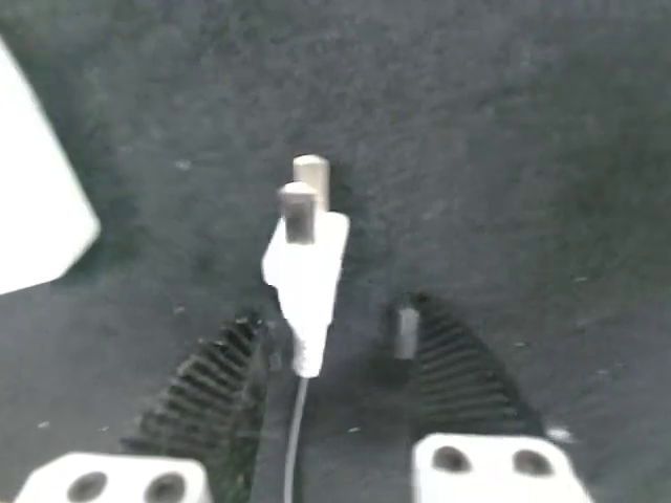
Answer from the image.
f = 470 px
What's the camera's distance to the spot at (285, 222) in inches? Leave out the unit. 4.0
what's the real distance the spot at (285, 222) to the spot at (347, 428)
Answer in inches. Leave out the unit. 2.6
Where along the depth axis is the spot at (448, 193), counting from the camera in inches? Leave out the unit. 4.1
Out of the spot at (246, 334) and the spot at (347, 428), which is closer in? spot at (246, 334)
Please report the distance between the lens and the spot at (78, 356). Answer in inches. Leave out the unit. 4.8
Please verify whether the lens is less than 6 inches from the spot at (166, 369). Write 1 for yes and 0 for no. 1
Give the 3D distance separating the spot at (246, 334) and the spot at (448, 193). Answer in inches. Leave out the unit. 2.2
